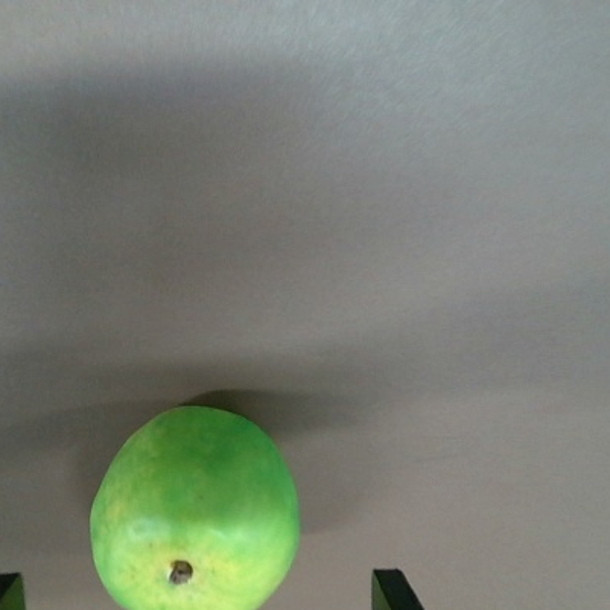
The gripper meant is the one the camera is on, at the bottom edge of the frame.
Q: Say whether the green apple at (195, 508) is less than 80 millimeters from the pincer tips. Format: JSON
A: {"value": true}
